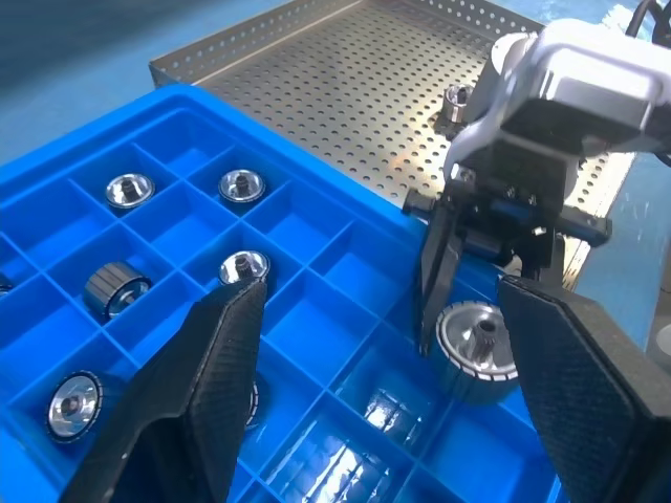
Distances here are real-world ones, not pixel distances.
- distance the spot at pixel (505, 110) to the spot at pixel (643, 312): 235 millimeters
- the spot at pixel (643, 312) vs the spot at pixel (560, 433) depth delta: 224 millimeters
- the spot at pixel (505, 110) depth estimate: 157 millimeters
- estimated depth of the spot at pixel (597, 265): 323 millimeters
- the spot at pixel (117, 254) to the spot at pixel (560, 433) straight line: 268 millimeters
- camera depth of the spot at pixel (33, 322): 238 millimeters
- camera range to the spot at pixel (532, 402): 85 millimeters
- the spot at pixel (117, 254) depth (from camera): 264 millimeters
